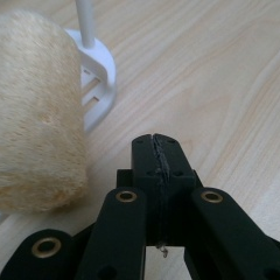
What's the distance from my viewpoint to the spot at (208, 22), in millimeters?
191 mm.

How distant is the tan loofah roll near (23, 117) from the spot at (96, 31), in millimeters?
109 mm.

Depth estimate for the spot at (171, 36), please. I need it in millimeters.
181 mm.

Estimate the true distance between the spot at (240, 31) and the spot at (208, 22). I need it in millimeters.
25 mm.

